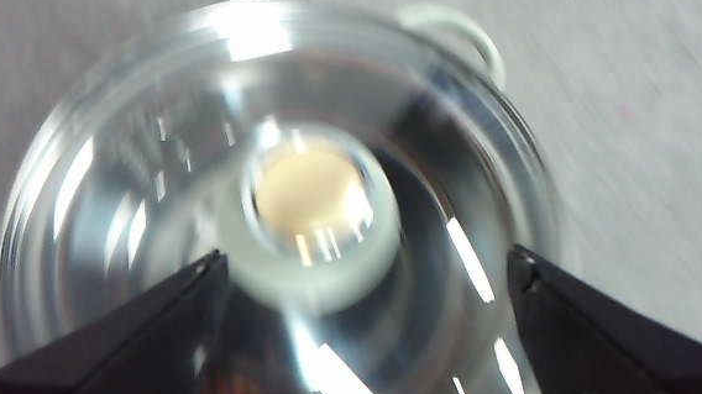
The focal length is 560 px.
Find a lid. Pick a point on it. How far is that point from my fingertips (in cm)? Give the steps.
Where the fingertips would meet: pixel (367, 265), depth ≈ 13.3 cm
Lid: pixel (315, 142), depth ≈ 20.6 cm
Forward = object depth − fingertip depth = 20.6 − 13.3 = 7.3 cm
Right of the fingertips ≈ -1.9 cm
Down from the fingertips ≈ -3.1 cm
Total distance = √(forward² + right² + down²) = √(7.3² + (-1.9)² + (-3.1)²) = 8.2 cm
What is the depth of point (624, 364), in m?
0.09
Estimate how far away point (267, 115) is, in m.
0.32
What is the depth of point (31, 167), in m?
0.24
